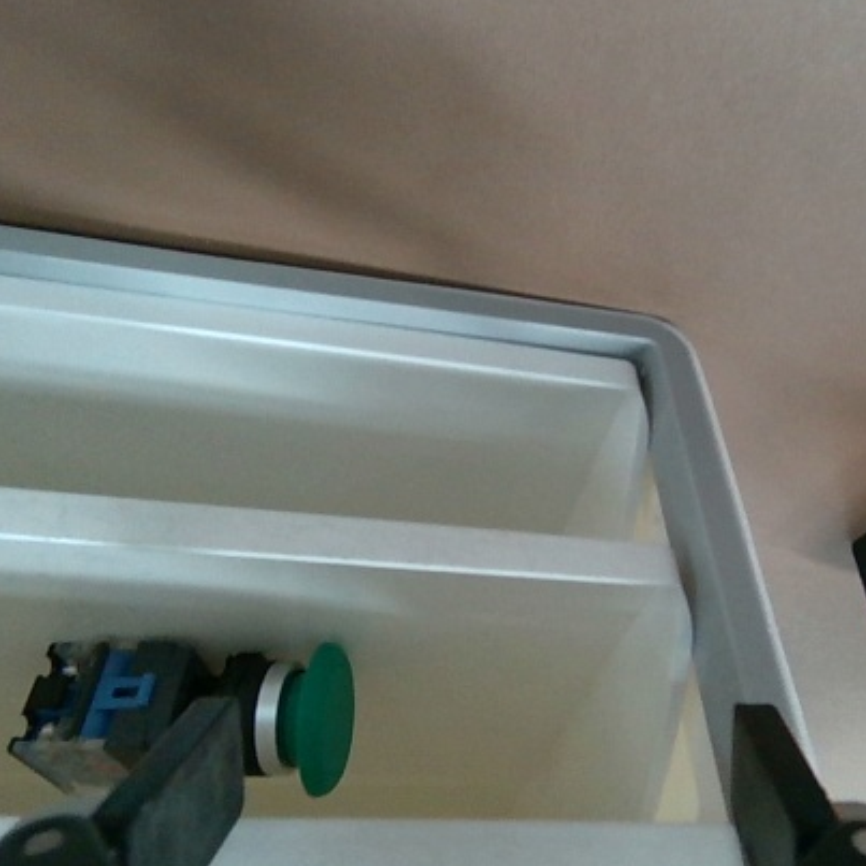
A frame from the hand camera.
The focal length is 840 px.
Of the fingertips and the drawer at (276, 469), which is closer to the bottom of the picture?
The fingertips.
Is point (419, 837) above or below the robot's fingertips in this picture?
Below.
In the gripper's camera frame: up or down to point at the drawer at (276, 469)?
Up.
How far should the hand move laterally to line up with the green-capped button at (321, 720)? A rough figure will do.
4 centimeters left.
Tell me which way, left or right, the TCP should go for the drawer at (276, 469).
Left.
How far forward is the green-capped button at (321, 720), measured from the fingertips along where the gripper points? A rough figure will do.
Around 4 centimeters.
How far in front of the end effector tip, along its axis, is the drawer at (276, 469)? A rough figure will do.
Around 11 centimeters.
